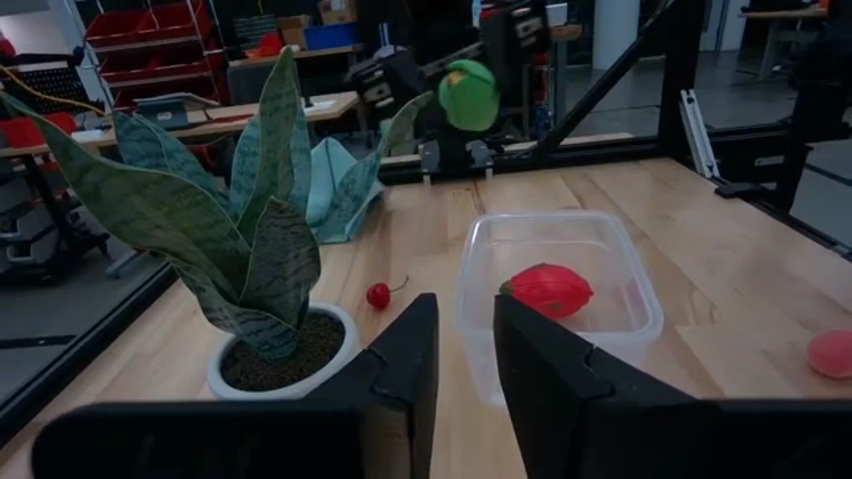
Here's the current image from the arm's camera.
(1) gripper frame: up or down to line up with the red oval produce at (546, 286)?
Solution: Down.
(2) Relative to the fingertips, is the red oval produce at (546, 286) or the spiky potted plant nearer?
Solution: The spiky potted plant.
